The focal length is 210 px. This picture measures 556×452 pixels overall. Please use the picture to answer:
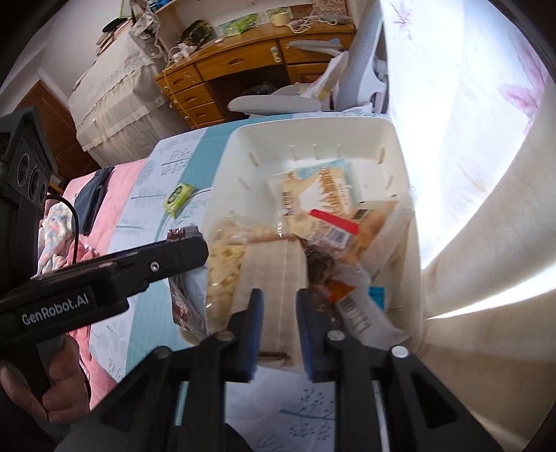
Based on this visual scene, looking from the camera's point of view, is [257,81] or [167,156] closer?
[167,156]

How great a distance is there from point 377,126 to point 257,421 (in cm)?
46.2

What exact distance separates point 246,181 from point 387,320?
296 millimetres

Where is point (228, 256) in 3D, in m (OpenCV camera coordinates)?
(-0.053, 0.017, 0.223)

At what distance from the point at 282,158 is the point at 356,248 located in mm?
235

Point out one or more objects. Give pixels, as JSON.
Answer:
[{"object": "tan packet", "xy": [274, 265]}]

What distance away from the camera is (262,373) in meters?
0.248

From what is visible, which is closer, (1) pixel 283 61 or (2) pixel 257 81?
(1) pixel 283 61

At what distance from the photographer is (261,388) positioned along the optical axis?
9.45 inches

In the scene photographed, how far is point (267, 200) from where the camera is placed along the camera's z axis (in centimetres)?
34.3

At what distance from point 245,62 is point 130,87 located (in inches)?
33.92

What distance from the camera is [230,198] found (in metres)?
0.307

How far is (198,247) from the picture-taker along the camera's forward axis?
4.83 inches

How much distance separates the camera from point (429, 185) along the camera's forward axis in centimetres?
20.2

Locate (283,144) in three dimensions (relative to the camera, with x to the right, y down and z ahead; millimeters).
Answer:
(7, -159, 330)

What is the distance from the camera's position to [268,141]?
1.075 ft

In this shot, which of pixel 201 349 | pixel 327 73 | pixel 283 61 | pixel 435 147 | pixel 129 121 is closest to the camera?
pixel 201 349

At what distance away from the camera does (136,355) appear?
0.303m
